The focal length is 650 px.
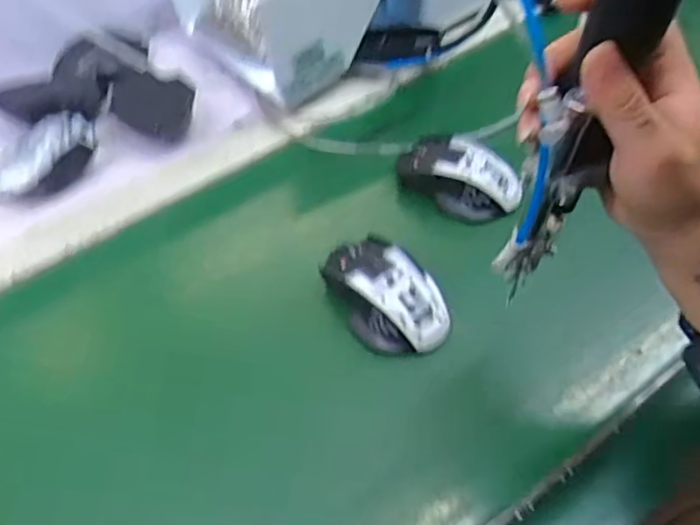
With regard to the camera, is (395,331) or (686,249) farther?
(395,331)

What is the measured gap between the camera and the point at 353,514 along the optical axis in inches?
27.52

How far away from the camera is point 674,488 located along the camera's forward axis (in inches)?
16.43

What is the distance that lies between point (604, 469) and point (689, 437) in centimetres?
6.3

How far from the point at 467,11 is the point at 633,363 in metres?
0.46

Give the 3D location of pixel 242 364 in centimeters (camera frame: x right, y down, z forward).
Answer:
(-11.5, 10.9, 69.0)

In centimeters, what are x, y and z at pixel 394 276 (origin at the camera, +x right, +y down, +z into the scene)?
(3.5, 1.1, 50.4)

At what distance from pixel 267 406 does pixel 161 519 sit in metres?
0.15

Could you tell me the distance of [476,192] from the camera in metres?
0.57

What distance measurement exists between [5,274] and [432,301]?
0.38 meters

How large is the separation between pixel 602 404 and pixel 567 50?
0.925 ft

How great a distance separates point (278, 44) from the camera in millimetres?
652

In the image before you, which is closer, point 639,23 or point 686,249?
point 639,23

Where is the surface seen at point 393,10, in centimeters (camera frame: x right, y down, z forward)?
(5.1, -29.3, 75.3)

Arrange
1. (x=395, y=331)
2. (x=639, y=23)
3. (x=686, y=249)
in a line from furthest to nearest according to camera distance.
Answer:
(x=395, y=331), (x=686, y=249), (x=639, y=23)

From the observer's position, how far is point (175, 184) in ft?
2.12

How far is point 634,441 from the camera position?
1.443ft

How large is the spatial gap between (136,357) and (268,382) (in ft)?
0.46

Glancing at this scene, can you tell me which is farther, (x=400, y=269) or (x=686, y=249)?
(x=400, y=269)

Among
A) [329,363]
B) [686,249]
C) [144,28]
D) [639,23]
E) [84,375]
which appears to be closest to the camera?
[639,23]

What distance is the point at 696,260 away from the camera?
34.0 cm

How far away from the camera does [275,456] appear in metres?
0.70

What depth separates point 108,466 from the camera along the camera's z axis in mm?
642
